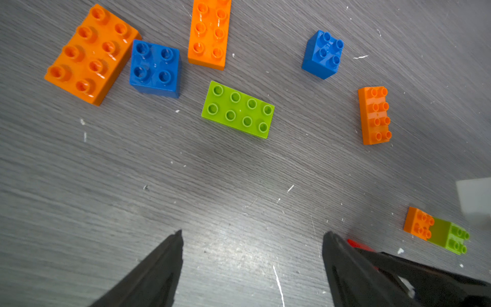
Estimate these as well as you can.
The arm sets a ruler down so it separates the blue square brick at pixel x=156, y=60 from the lime green oblong brick at pixel x=231, y=108. Which side of the ruler is the lime green oblong brick at pixel x=231, y=108 on in the image, right or left?
Answer:
right
Someone sharing the camera's viewpoint is told to glance toward the blue square brick at pixel x=156, y=60. With 12 o'clock straight ahead, should they glance nearer 9 o'clock or 3 o'clock?
Answer:
9 o'clock
If a pointer landed on the large orange oblong brick at pixel x=89, y=64 when it was meant for the lime green oblong brick at pixel x=231, y=108, which direction would correct it, right or left?
Answer:
right
